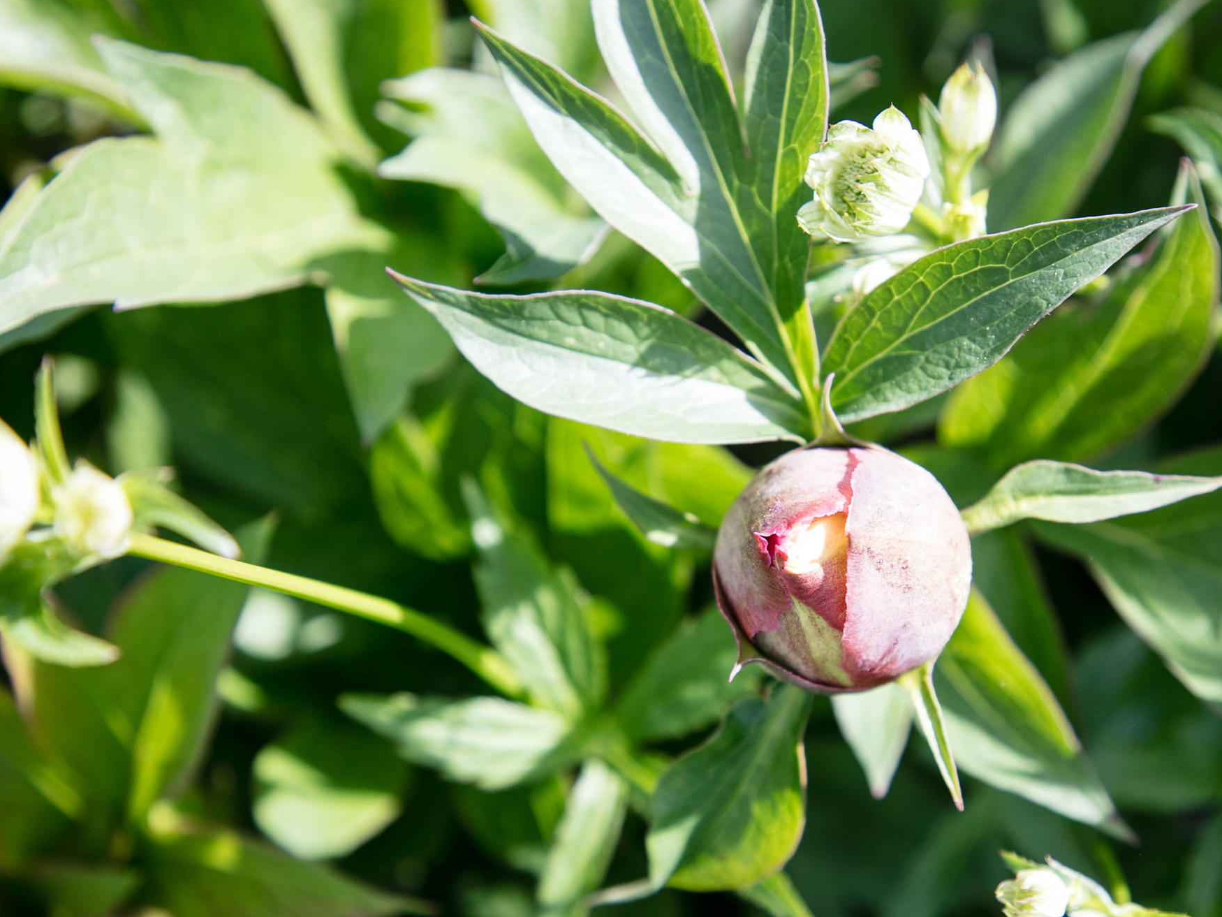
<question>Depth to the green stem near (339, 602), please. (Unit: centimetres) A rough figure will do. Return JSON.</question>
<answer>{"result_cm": 19}</answer>
